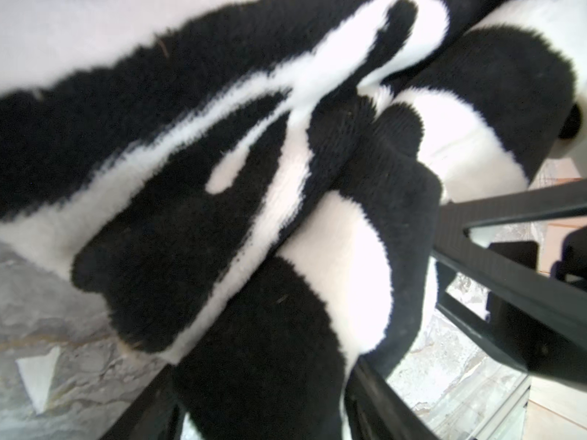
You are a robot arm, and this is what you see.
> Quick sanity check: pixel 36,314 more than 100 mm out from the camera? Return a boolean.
false
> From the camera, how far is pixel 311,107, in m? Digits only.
0.095
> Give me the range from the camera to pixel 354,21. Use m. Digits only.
0.085
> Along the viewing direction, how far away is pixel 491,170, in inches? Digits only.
4.8
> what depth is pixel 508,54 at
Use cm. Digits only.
11.8
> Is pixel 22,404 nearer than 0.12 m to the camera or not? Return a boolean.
true
